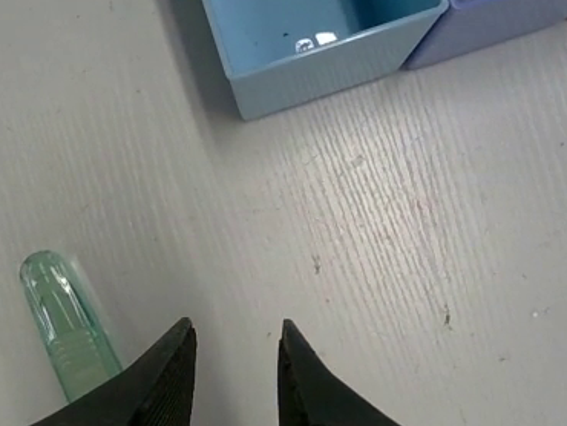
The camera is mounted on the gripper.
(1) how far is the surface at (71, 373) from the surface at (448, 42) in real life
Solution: About 20.2 cm.
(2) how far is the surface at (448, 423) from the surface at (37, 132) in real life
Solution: About 22.2 cm.
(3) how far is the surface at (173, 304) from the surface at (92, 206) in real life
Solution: About 5.6 cm.
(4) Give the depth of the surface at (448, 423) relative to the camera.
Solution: Approximately 26.0 cm.
